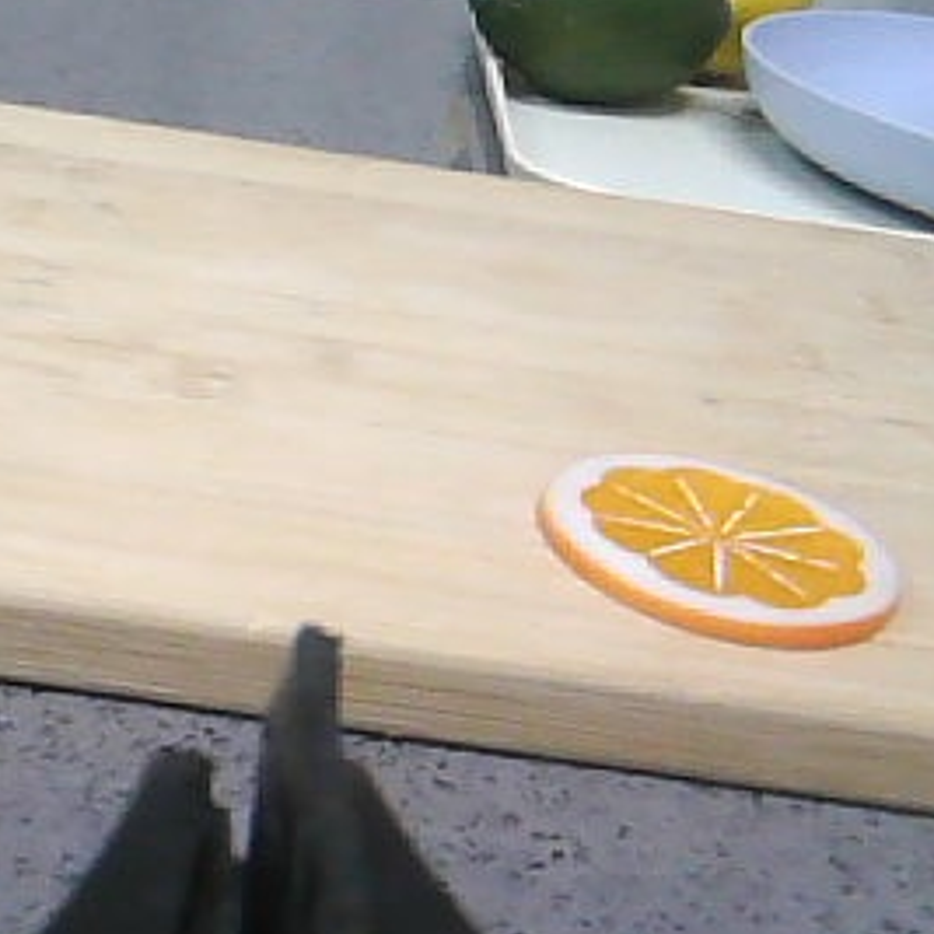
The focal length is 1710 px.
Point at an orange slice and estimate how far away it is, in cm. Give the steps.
Position in the image: (725, 550)
Opposite edges: (547, 493), (892, 608)
Size in the image = sqrt((892 - 547)**2 + (608 - 493)**2) = 364 px
Real size ~ 5.7 cm
Depth = focal length * real size / size in the image = 1710 * 5.7 / 364 = 26.8 cm
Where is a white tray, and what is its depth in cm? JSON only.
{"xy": [701, 148], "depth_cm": 57.4}
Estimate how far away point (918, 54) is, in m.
0.639
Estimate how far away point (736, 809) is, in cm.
25.2
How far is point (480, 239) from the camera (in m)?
0.413
